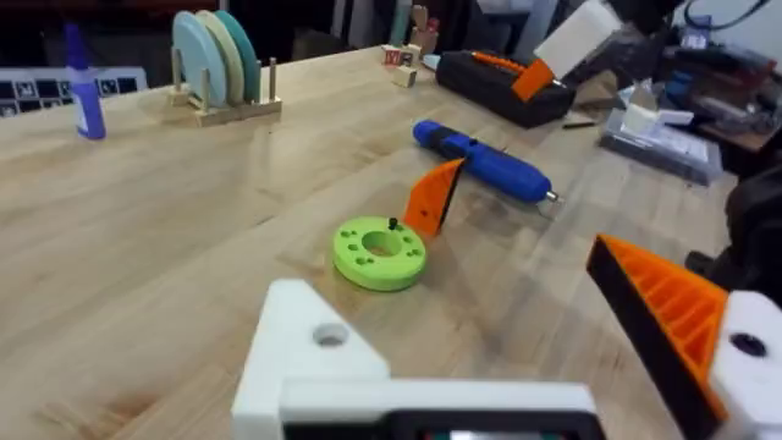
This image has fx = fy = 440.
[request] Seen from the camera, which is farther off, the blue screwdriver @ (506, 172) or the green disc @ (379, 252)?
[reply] the blue screwdriver
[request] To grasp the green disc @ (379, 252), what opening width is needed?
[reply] 87mm
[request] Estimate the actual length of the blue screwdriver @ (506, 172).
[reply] 217mm
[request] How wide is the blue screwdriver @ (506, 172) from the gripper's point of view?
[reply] 44mm
